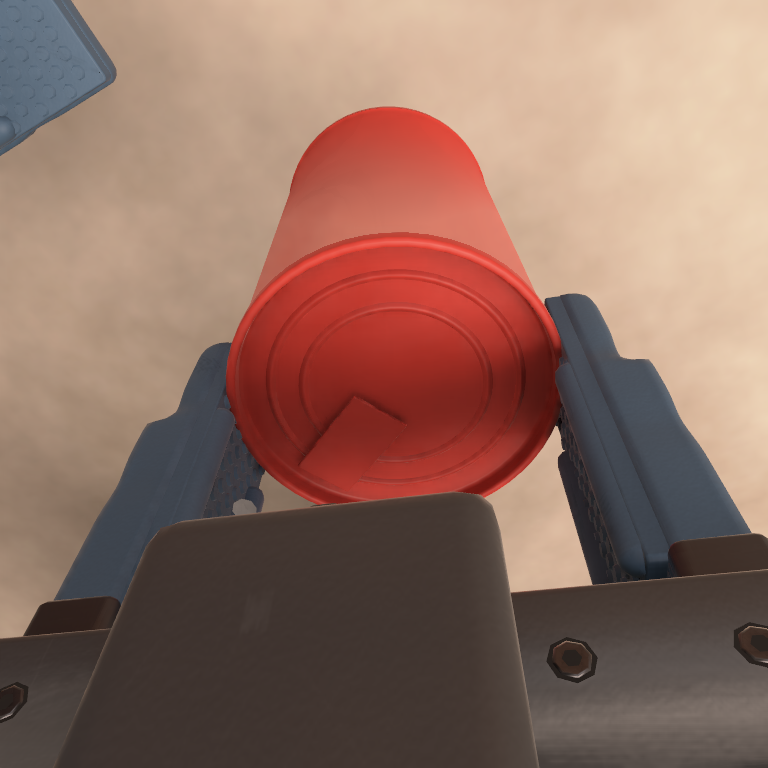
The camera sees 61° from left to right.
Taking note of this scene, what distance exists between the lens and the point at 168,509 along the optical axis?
0.109 metres

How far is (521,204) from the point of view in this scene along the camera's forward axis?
0.412 metres

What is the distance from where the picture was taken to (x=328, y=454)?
0.148m

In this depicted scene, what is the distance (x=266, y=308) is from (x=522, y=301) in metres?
0.051

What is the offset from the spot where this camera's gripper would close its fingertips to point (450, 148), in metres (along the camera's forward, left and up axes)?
(0.036, -0.016, 0.066)

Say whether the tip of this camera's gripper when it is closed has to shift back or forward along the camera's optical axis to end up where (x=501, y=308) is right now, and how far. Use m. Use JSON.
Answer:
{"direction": "back", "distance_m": 0.028}

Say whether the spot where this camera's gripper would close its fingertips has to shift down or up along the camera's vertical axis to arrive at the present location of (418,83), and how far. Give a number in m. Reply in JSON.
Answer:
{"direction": "up", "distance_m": 0.169}

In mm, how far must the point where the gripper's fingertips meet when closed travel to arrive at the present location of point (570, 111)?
291

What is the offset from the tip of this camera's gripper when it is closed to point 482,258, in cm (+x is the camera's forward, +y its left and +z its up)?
(-3.8, -1.5, 1.9)

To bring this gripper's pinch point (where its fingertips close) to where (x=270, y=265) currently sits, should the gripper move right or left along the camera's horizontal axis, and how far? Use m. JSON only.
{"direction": "left", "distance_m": 0.028}

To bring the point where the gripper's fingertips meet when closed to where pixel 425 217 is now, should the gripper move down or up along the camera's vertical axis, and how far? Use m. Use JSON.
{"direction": "up", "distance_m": 0.030}

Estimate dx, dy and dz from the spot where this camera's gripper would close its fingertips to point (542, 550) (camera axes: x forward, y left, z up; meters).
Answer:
(0.435, -0.141, -0.155)

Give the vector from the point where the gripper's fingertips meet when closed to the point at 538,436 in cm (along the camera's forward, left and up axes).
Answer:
(-1.3, -3.1, -1.6)

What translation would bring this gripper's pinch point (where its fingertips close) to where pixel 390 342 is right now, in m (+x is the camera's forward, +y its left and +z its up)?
(-0.024, 0.002, 0.005)

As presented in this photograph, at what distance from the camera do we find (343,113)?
384mm

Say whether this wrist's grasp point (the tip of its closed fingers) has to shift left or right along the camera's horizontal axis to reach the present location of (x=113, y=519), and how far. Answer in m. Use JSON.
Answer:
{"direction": "left", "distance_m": 0.049}

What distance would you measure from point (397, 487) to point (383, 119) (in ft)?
0.386

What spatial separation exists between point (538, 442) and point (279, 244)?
7.4 centimetres

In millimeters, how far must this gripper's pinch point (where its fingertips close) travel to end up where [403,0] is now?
280

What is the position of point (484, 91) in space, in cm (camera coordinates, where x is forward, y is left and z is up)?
(37.5, -5.8, 16.9)
